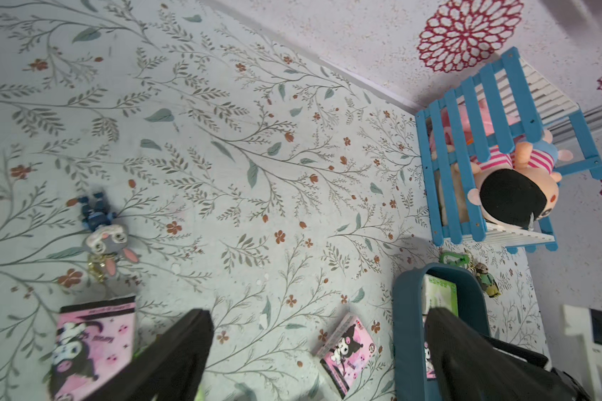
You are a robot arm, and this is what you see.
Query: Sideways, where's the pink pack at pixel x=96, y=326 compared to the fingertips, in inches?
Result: Probably 7.8 in to the left.
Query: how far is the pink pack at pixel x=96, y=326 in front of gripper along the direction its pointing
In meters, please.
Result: 0.070 m more.
